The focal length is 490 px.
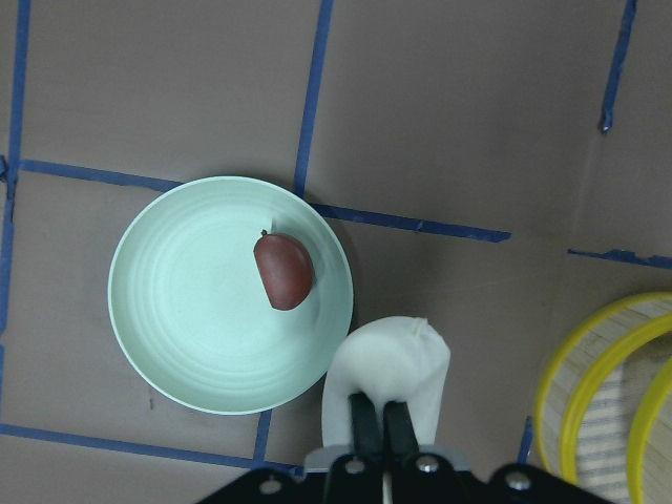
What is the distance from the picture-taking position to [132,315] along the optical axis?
411 mm

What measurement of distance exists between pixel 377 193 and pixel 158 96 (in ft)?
0.655

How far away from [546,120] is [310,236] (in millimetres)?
222

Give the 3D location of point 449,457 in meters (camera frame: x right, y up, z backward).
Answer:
(0.029, -0.053, -0.127)

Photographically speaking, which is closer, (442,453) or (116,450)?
(442,453)

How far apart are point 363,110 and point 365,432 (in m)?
0.321

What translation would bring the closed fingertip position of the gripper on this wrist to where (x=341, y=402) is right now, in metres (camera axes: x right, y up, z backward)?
(-0.011, 0.007, -0.005)

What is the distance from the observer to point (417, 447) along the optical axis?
12.7 cm

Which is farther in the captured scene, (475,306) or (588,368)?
(475,306)

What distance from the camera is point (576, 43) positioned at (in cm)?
40.1

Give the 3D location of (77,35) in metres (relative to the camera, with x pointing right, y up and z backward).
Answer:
(-0.213, 0.178, -0.395)

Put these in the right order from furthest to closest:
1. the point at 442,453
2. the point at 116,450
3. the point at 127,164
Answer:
the point at 116,450, the point at 127,164, the point at 442,453

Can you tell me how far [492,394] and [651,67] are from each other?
1.019ft

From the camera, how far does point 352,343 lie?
174 mm

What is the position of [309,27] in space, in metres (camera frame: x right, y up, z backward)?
(-0.024, 0.184, -0.397)

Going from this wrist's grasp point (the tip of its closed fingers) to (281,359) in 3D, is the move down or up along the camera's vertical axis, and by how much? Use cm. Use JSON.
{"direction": "down", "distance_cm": 3.6}

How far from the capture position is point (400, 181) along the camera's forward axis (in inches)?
16.35

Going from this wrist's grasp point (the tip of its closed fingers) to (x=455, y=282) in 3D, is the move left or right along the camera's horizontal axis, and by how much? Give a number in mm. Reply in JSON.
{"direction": "right", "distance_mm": 90}

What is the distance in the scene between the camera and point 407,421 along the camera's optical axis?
5.52 inches

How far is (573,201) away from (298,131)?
24.3cm

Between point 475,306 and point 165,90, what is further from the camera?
point 475,306

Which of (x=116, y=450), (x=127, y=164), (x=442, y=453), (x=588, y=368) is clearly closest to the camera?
(x=442, y=453)

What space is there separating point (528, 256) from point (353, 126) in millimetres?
190

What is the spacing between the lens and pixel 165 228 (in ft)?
1.329

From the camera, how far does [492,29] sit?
39.9cm

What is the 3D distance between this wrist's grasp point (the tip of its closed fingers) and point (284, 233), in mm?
263

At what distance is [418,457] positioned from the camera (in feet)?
0.388
